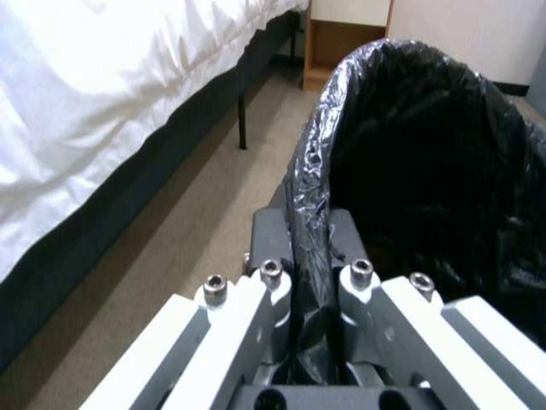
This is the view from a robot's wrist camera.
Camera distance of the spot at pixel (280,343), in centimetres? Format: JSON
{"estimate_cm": 8.7}
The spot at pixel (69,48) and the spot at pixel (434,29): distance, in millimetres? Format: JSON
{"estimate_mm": 1881}
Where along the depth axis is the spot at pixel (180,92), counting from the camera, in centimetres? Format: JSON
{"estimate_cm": 48.4}
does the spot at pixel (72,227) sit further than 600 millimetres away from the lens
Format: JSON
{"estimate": false}
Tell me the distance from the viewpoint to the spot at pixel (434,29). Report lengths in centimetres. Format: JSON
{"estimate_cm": 160.7}
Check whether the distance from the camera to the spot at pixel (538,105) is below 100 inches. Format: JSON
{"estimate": true}
